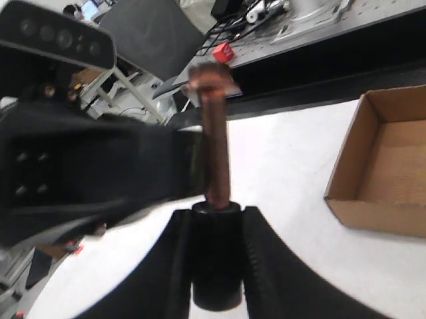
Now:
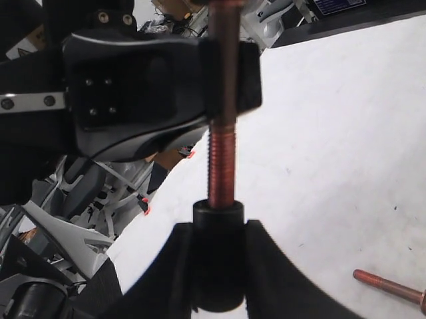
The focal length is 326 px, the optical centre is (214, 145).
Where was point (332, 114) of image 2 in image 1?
hidden
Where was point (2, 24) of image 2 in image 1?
moved
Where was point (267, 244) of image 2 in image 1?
on the gripper
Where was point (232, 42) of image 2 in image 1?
moved
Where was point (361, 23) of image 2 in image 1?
[240, 113]
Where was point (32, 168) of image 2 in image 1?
moved
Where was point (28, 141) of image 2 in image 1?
moved
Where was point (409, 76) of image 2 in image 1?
[283, 164]
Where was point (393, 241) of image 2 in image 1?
out of view
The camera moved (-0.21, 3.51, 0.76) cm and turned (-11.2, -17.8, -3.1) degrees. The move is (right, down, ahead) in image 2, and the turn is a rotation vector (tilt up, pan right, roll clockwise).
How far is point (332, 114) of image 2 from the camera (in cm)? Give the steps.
Match in image 1: hidden, so can't triangulate
Estimated depth ≈ 46.5 cm
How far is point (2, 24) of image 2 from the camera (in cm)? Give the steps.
Match in image 1: it moved, so can't triangulate
Estimated depth ≈ 19.6 cm
